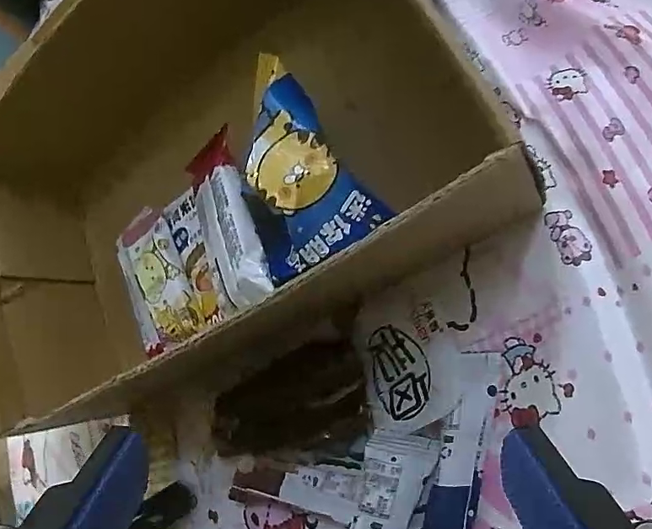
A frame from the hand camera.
1. Pixel x=331, y=100 and pixel x=523, y=71: which is further from the camera?
Pixel x=331, y=100.
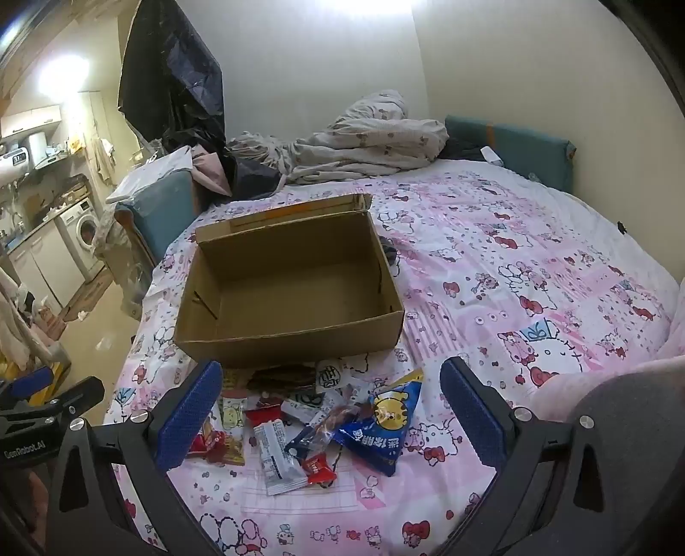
2. Pixel x=326, y=154 and pixel x=403, y=432: which is further from the camera?
Pixel x=326, y=154.
